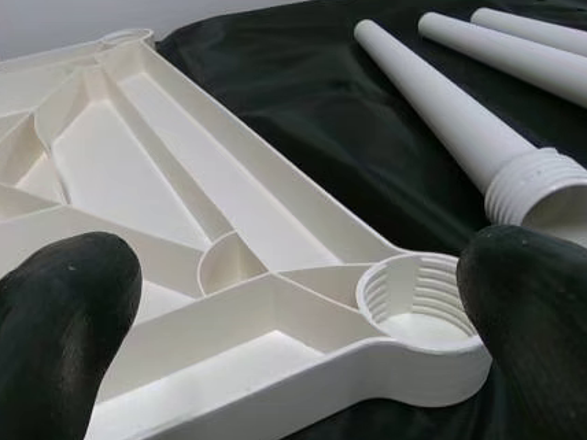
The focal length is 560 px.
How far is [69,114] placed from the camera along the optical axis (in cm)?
45.9

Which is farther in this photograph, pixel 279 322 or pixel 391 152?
pixel 391 152

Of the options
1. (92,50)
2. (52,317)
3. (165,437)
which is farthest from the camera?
(92,50)

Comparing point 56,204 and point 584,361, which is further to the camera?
point 56,204

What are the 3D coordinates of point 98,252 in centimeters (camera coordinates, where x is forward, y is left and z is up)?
(8.6, 3.1, -0.5)

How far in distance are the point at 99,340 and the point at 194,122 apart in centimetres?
35.6

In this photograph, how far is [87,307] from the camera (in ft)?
0.250

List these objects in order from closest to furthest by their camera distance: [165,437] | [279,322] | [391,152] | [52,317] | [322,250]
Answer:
[52,317] → [165,437] → [279,322] → [322,250] → [391,152]

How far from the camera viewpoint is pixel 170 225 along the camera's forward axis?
12.27 inches

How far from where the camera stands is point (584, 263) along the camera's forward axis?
0.253 feet

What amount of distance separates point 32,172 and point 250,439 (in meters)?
0.275

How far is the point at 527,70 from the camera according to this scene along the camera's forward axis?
45.9 centimetres

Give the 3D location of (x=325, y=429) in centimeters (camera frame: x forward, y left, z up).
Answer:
(20.0, -1.2, -7.6)

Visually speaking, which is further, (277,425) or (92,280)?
(277,425)

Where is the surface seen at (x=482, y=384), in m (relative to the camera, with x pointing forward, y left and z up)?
(0.207, -0.069, -0.060)

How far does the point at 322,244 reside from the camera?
287 millimetres

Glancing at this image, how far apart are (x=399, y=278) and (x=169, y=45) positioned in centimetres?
47.7

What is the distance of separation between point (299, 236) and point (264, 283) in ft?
0.254

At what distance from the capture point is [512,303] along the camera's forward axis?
87mm

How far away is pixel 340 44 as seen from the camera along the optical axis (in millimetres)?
570

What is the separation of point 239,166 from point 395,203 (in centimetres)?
10.9

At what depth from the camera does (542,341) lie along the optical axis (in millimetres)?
79

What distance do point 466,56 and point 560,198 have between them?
295 millimetres
